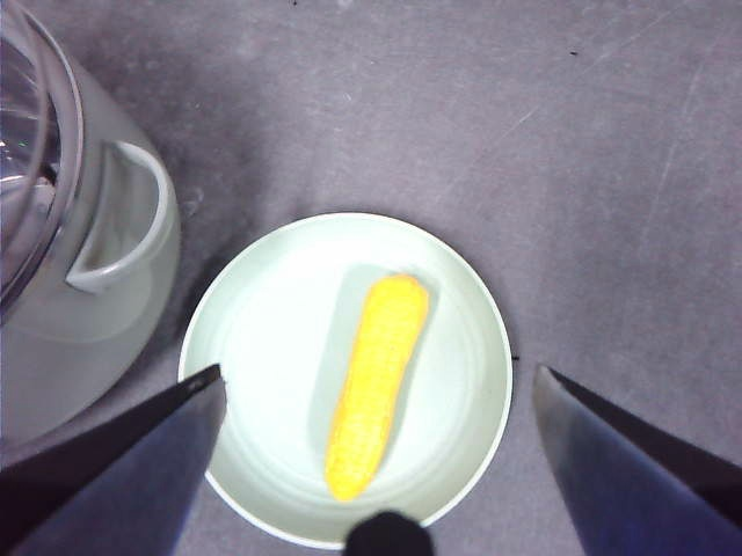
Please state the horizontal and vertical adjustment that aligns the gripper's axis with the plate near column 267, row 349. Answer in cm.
Left 7.3 cm, down 9.6 cm
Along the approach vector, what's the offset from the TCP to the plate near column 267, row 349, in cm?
Approximately 18.7 cm
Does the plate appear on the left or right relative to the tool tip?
Left
